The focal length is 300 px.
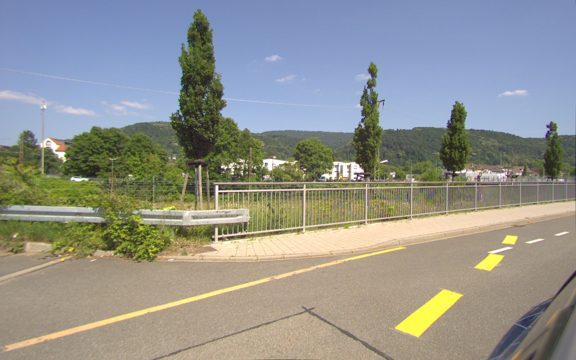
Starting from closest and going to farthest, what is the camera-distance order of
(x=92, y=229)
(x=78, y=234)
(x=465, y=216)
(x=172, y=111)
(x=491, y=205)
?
(x=78, y=234) → (x=92, y=229) → (x=172, y=111) → (x=465, y=216) → (x=491, y=205)

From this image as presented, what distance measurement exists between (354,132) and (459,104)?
796cm

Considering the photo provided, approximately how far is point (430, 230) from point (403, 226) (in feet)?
2.56

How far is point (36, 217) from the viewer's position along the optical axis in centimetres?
625

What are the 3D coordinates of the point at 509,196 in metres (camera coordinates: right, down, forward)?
(11.50, 0.99, 15.21)

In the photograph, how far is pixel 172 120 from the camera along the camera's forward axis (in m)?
8.56

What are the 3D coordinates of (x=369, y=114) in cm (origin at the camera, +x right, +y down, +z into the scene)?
(356, -249, 1245)

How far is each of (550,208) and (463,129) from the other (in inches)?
214

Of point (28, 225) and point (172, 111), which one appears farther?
point (172, 111)

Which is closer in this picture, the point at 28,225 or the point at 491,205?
the point at 28,225

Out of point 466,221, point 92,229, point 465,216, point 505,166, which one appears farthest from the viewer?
point 505,166

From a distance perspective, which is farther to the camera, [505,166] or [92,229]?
[505,166]

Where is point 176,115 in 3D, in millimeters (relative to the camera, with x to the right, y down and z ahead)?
(-3049, -1678, 8448)

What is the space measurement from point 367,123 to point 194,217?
825cm

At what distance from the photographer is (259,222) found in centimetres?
772

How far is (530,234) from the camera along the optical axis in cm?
835

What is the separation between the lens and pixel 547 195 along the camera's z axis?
18.0m

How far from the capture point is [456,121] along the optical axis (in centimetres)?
1603

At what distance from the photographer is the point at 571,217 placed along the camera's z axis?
1213 cm

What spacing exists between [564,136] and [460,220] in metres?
20.8

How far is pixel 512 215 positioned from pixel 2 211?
15.7 meters

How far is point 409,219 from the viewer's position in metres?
10.4

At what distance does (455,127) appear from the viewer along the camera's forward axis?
1617 centimetres
